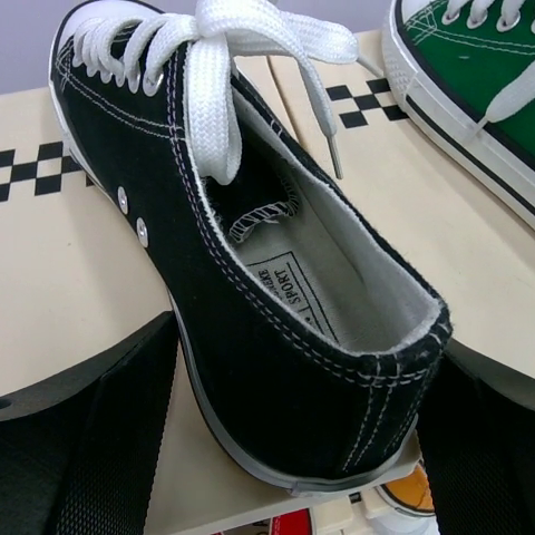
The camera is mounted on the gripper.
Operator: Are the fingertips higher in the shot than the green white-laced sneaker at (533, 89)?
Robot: no
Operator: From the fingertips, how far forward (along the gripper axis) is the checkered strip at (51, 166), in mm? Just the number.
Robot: 99
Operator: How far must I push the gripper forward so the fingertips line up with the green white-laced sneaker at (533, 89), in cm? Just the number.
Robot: 7.0
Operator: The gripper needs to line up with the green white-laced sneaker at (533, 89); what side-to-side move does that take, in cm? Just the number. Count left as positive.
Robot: -9.0
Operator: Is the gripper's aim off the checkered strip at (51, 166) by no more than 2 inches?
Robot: no
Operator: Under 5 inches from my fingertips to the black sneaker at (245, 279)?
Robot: yes
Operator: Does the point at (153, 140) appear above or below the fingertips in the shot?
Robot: above
